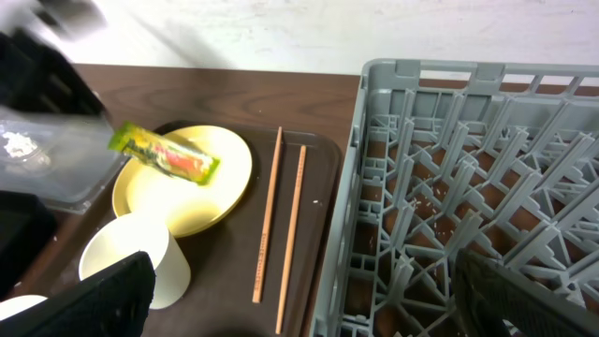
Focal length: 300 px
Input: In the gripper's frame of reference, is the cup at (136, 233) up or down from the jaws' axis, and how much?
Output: 10.5 cm down
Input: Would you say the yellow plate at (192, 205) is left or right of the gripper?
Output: left
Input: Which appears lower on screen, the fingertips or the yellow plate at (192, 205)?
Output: the fingertips
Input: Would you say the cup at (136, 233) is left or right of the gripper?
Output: left
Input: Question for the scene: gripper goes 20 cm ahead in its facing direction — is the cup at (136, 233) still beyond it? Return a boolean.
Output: false
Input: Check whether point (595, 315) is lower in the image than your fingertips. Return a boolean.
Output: true
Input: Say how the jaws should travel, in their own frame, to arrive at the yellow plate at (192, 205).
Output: 13.5 cm to the left, 13.5 cm down, 26.0 cm forward
